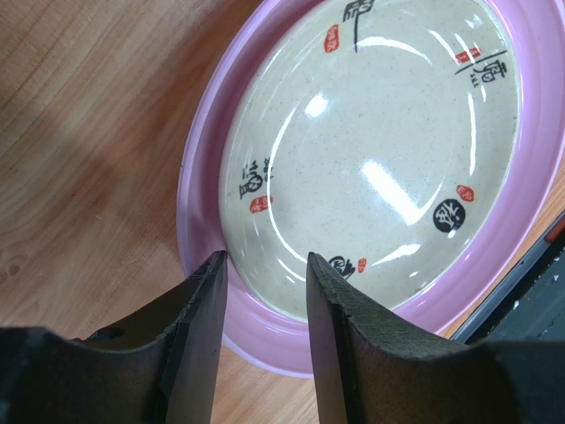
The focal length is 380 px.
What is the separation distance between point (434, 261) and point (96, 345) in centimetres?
18.5

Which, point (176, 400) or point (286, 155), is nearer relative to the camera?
point (176, 400)

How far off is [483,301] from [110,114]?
0.292 meters

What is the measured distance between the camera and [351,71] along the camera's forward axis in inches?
5.97

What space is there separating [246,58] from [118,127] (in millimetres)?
52

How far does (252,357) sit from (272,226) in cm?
5.7

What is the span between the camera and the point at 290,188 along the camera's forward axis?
0.531ft

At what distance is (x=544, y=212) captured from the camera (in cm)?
27.5

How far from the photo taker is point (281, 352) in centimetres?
18.0

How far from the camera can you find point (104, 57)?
122 mm

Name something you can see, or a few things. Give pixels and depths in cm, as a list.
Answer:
- cream plate (373,150): 17.4 cm
- pink plate (545,132): 19.8 cm
- tabletop (19,132): 11.9 cm

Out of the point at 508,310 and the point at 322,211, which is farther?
the point at 508,310

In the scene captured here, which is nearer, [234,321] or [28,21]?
[28,21]

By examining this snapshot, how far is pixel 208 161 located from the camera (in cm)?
12.6

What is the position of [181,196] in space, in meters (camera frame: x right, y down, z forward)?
(-0.032, -0.005, 0.121)

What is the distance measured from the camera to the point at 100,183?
137 millimetres

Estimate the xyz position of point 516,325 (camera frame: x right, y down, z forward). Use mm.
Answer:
(195, 95, 323)

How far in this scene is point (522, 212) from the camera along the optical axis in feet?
0.700
